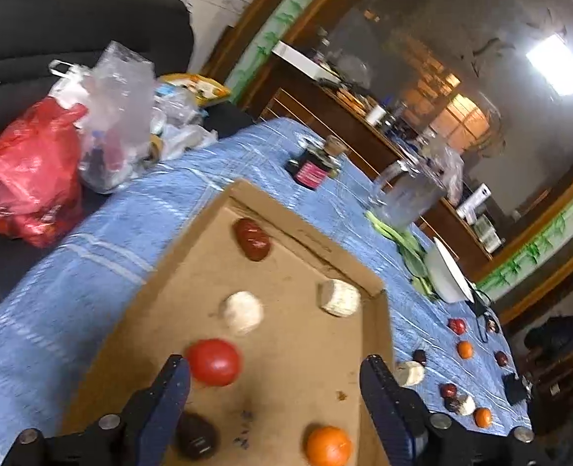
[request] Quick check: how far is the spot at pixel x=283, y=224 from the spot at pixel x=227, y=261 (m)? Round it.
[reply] 0.08
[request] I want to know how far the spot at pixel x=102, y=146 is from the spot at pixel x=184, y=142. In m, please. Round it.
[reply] 0.32
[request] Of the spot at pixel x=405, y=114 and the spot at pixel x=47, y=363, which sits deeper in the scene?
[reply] spot at pixel x=405, y=114
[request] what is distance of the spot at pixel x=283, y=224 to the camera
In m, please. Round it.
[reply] 0.31
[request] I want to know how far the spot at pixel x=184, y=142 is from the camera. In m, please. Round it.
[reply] 0.85
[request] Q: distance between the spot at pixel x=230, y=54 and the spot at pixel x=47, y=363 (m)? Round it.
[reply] 1.50
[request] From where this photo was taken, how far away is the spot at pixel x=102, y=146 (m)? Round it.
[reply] 0.55
